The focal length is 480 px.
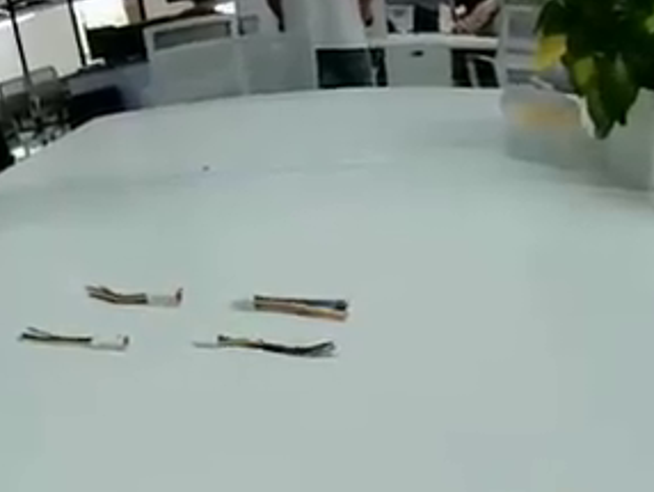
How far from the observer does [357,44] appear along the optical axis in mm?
2507

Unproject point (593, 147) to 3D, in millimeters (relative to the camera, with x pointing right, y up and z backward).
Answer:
(361, 135, -565)

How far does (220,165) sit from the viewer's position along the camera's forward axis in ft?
2.174

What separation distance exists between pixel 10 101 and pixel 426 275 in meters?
5.936

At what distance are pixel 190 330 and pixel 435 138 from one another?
0.530 metres

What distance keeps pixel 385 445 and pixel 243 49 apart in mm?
1162

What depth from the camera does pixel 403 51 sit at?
279.8cm

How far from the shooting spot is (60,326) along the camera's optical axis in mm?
333

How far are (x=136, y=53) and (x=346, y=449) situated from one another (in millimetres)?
5332

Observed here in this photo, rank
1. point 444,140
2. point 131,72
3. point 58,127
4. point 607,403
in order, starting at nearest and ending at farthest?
point 607,403 → point 444,140 → point 131,72 → point 58,127

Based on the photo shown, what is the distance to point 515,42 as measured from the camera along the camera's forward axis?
258.4cm

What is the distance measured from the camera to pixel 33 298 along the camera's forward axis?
37.1 cm

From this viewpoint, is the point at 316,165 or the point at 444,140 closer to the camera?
the point at 316,165

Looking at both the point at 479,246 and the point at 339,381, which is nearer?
the point at 339,381

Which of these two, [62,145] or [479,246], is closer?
[479,246]

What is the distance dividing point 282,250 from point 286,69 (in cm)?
89.9

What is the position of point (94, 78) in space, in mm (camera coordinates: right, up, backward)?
(-2273, 1793, -4357)

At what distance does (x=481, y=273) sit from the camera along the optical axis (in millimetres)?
373

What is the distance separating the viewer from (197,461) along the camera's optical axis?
0.222 metres

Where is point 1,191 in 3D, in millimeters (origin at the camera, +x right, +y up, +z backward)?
(-562, 112, -708)

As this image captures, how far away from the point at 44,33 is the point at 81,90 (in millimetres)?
1695

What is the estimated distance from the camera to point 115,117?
118.5 cm

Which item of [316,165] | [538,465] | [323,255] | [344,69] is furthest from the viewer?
[344,69]
